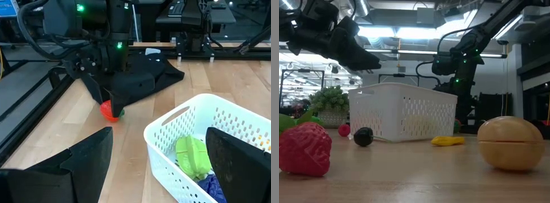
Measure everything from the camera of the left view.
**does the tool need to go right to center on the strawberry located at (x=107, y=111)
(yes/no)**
No

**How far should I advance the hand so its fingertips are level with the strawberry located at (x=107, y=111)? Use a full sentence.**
Measured along the approach axis, the fingertips are short of the strawberry located at (x=107, y=111) by 23.9 centimetres.

